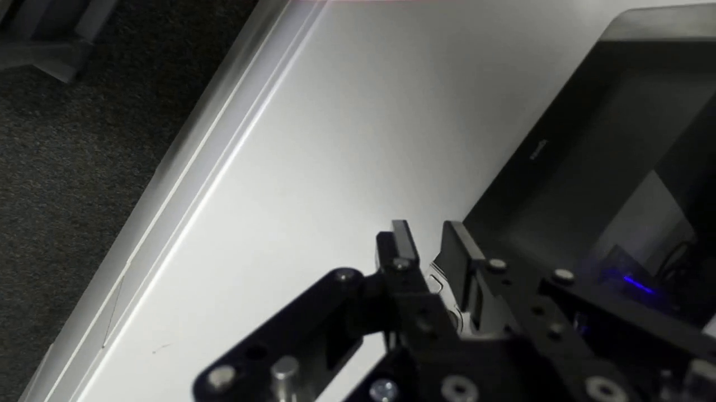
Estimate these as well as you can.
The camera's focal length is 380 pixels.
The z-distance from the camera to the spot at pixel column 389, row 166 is 41 cm.
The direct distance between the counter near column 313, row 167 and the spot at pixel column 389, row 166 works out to 8 cm.
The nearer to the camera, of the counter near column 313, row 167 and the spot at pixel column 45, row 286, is the counter near column 313, row 167.
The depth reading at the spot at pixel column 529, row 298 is 10 cm.
